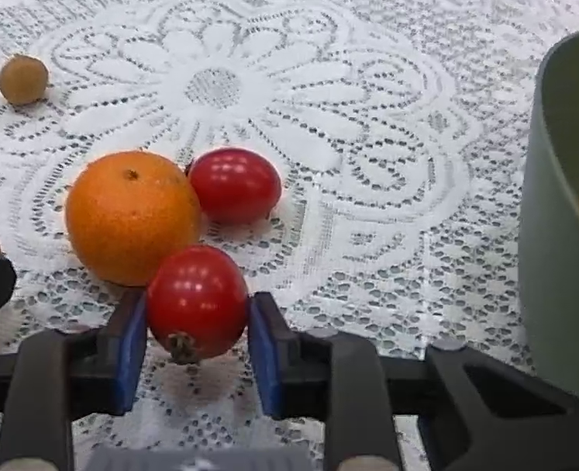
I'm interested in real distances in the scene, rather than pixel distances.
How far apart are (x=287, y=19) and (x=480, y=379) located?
307 mm

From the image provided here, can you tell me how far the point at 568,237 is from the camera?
0.125 m

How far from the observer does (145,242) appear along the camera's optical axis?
180mm

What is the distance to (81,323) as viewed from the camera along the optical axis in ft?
0.615

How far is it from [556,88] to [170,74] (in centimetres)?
19.6

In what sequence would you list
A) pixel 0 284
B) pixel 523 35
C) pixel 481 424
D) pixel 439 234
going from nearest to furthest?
pixel 481 424 → pixel 0 284 → pixel 439 234 → pixel 523 35

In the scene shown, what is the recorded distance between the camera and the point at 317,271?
21.2 cm

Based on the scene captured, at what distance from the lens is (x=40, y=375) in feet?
0.273

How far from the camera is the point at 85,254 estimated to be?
0.184 m

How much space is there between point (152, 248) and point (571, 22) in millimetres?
378

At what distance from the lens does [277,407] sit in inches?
4.31

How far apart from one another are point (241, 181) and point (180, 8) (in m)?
0.201

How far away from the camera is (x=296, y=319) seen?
19.7 cm

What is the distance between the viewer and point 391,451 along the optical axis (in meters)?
0.070

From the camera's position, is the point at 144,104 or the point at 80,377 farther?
the point at 144,104

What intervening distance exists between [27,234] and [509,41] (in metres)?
0.317

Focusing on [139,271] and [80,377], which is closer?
[80,377]

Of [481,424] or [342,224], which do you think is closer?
[481,424]

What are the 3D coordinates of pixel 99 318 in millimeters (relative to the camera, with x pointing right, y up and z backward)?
(-64, -29, -190)

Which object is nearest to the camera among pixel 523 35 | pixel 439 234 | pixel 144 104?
pixel 439 234

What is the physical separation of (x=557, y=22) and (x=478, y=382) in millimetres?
390

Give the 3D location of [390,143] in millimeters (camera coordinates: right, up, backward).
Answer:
(48, 42, -268)

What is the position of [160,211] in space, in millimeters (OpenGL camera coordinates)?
(-41, 7, -182)
